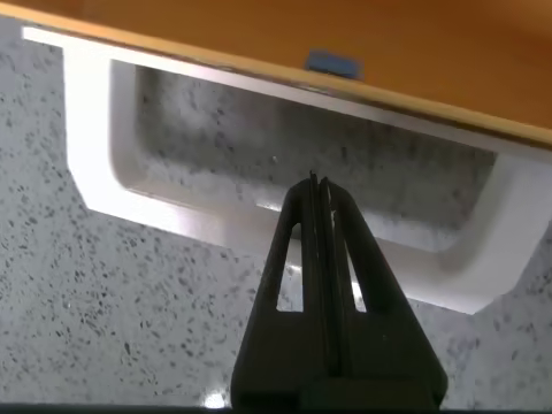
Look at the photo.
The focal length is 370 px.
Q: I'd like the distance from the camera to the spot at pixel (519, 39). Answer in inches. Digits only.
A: 4.6
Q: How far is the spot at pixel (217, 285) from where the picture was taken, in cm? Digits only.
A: 17.6
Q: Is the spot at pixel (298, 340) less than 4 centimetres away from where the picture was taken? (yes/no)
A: no
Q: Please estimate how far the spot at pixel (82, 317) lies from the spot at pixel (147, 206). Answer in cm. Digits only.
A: 9.8
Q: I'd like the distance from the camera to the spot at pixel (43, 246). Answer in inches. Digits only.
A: 7.4
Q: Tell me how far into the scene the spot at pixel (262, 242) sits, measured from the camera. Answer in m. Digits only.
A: 0.137
